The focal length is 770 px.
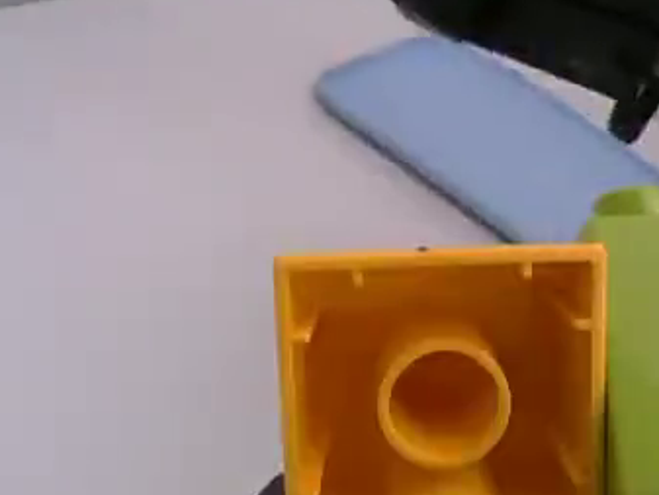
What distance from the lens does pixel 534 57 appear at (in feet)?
0.69

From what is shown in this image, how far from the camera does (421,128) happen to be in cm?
62.6

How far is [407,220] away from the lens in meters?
0.54

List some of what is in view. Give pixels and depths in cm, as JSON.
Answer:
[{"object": "orange block", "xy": [446, 470], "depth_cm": 7.9}]

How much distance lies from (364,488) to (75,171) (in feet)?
1.33

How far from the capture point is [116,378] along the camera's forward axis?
1.192 ft

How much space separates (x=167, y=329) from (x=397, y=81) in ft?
1.20

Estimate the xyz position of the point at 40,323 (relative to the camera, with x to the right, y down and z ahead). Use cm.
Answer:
(-13.0, 3.4, 37.1)

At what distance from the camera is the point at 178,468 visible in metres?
0.34

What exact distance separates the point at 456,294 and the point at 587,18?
14.9 centimetres

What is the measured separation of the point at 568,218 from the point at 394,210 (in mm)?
168

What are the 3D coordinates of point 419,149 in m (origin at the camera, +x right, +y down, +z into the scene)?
(0.072, -0.077, 0.598)

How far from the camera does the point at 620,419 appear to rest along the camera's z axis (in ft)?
0.24

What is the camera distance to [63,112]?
1.604 ft

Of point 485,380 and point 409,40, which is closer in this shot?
point 485,380

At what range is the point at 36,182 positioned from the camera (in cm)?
43.6

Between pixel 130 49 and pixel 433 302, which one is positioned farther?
pixel 130 49

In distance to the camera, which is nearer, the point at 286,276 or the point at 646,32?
the point at 286,276
